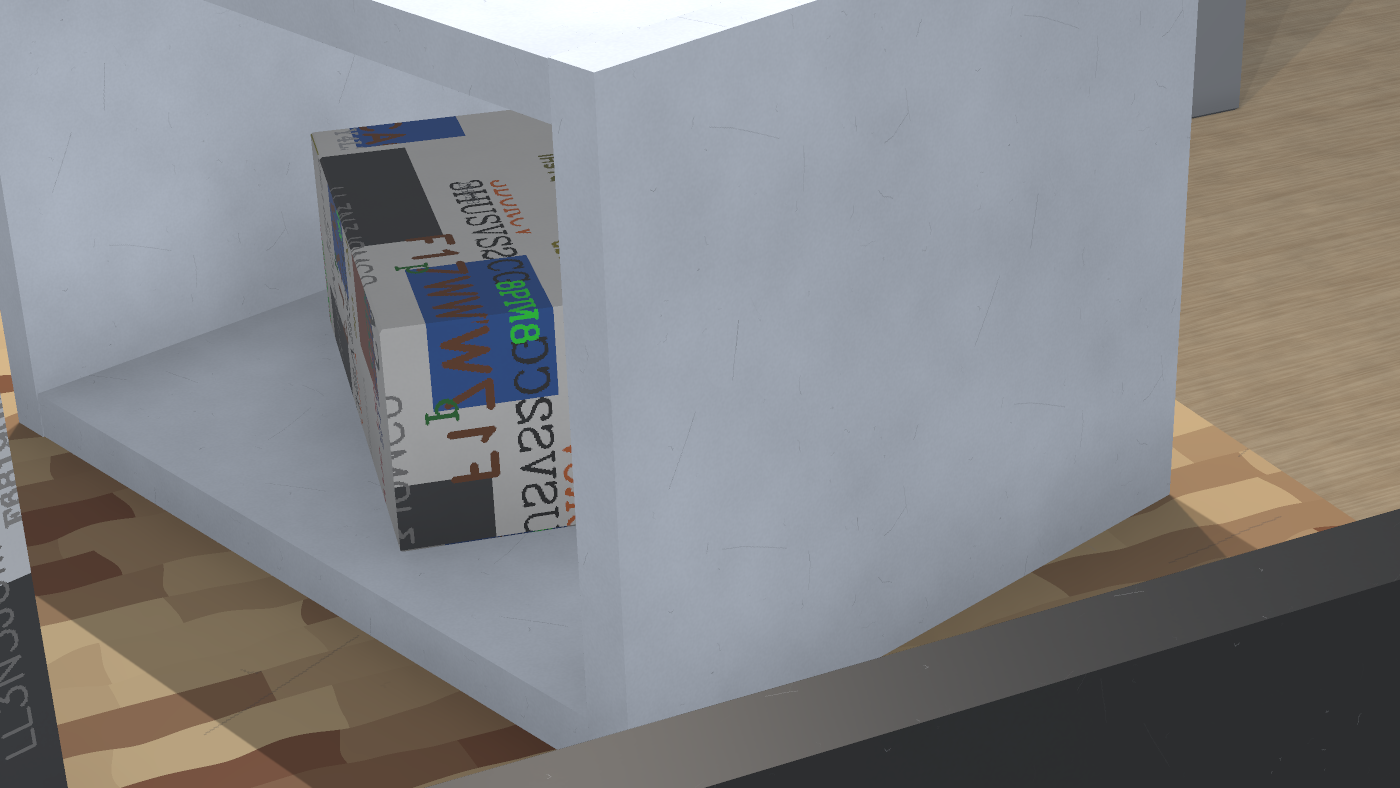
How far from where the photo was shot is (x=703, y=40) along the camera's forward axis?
0.524m

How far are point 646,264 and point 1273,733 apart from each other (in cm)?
17.2

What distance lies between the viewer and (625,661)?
0.567 metres

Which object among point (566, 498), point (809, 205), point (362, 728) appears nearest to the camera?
point (809, 205)

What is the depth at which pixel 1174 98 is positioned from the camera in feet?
2.129

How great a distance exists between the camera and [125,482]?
73.0cm

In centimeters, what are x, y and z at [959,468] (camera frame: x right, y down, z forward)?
(6.5, 1.9, 63.3)

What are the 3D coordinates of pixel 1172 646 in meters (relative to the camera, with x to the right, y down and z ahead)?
(0.078, 0.042, 0.415)

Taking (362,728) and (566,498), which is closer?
(362,728)

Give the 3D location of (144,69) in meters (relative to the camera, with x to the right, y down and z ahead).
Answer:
(-0.165, -0.096, 0.746)

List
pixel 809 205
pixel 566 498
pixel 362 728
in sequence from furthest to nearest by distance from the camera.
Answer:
pixel 566 498 → pixel 362 728 → pixel 809 205

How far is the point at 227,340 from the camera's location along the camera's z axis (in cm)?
78.5

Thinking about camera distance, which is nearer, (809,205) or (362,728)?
(809,205)

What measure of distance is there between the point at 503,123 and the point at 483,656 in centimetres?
21.2

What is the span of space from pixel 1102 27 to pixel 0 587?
0.294 meters

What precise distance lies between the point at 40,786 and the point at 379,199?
0.746 feet

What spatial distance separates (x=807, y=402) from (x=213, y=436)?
0.218 meters

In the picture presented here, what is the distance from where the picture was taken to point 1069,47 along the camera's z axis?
61.2 centimetres

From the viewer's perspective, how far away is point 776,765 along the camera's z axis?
388 millimetres

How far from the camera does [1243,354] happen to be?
8.935ft

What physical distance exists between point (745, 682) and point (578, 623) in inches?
1.98

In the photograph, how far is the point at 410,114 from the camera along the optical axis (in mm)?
821
